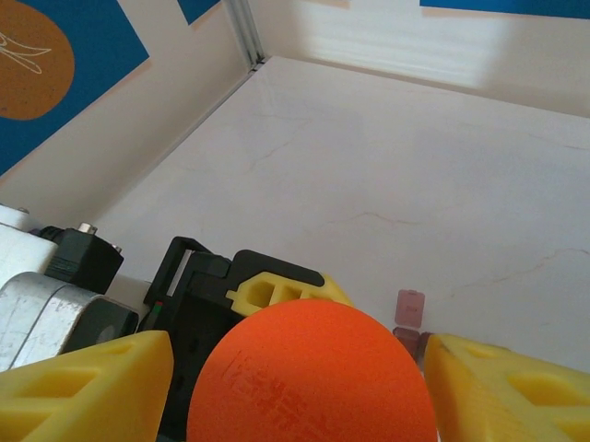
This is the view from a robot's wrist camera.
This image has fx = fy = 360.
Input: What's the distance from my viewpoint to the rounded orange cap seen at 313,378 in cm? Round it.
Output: 7cm
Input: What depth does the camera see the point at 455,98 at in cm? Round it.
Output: 61cm
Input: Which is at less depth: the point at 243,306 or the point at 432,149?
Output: the point at 243,306
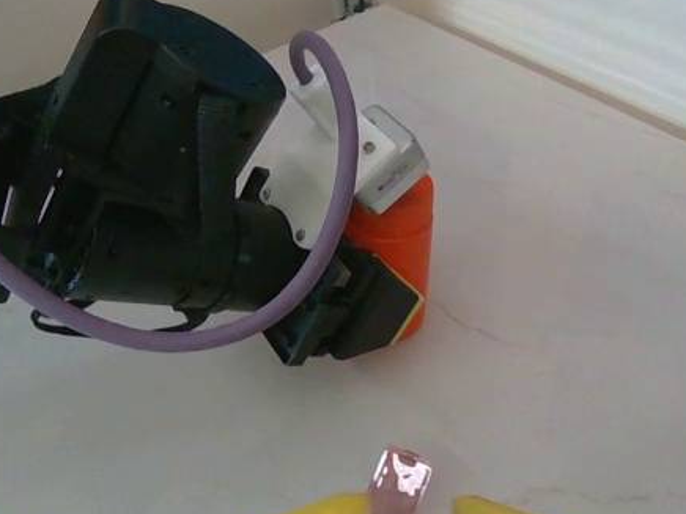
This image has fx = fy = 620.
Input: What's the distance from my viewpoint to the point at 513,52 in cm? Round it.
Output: 67cm
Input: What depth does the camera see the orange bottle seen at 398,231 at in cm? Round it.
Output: 34cm
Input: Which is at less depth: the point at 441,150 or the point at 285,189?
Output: the point at 285,189
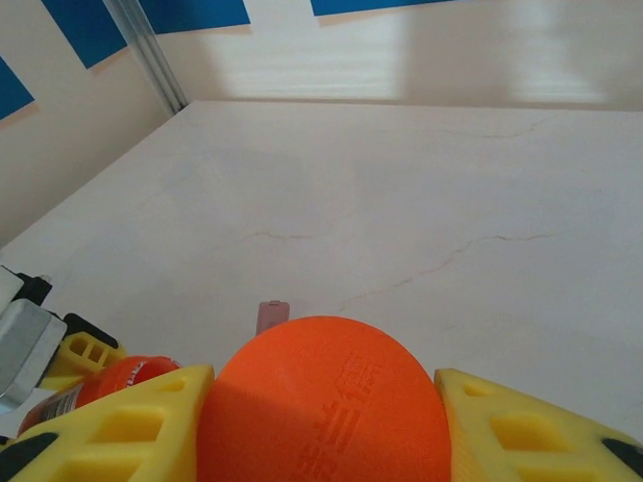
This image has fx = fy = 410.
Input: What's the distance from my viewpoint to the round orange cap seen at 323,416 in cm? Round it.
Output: 8cm
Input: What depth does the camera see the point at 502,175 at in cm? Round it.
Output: 43cm
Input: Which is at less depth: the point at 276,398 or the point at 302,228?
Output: the point at 276,398
